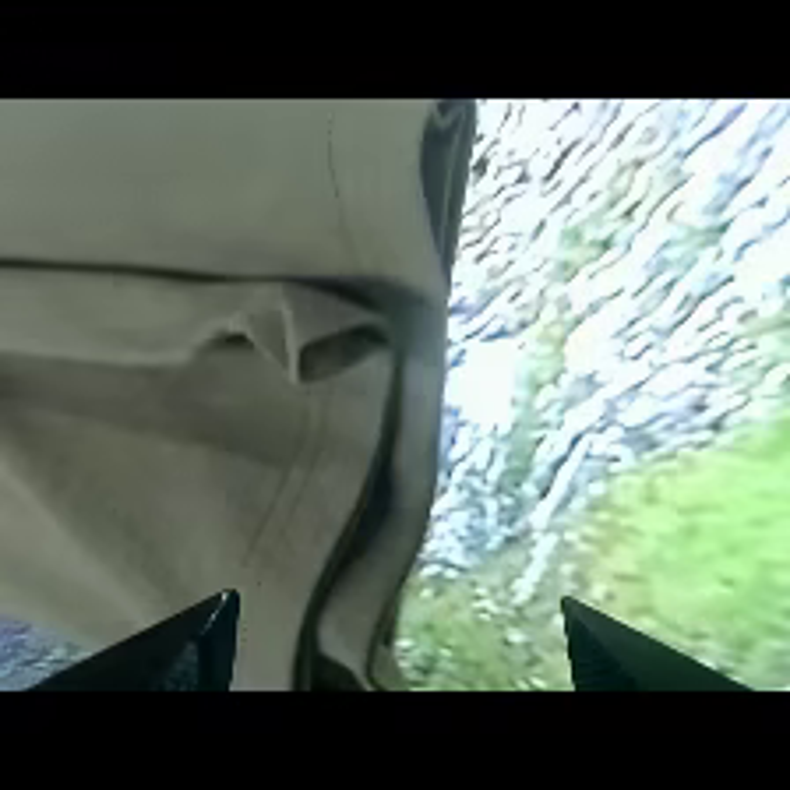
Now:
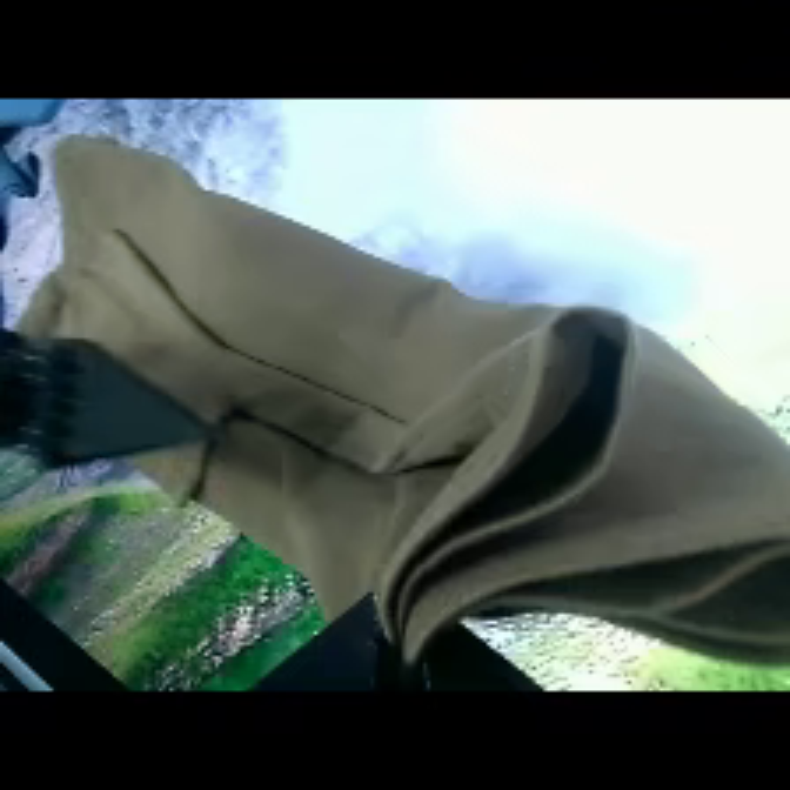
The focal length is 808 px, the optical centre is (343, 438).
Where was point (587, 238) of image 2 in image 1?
out of view
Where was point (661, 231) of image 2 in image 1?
out of view
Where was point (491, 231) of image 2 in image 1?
out of view
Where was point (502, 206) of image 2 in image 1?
out of view
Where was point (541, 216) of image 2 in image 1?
out of view
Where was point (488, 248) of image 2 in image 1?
out of view
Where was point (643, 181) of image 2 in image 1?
out of view
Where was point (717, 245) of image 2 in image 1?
out of view
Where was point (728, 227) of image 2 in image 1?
out of view
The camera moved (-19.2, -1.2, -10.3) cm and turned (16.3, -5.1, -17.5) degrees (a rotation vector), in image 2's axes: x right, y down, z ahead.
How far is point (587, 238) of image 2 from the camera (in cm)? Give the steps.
Same point in image 1: out of view, so can't triangulate
Estimated depth ≈ 41.5 cm
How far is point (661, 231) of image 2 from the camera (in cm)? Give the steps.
Same point in image 1: out of view, so can't triangulate
Estimated depth ≈ 39.7 cm
